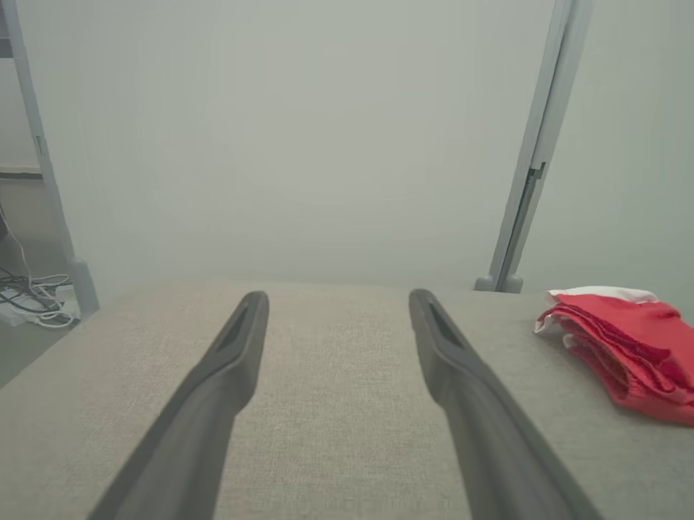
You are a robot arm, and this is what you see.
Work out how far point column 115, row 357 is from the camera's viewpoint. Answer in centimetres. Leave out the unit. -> 31.6
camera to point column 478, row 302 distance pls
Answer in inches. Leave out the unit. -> 17.4
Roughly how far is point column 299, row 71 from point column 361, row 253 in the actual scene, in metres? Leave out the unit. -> 0.385
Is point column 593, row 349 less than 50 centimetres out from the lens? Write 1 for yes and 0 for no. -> 1
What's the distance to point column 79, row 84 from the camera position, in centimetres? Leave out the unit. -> 66.4
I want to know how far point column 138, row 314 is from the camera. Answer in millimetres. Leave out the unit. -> 392
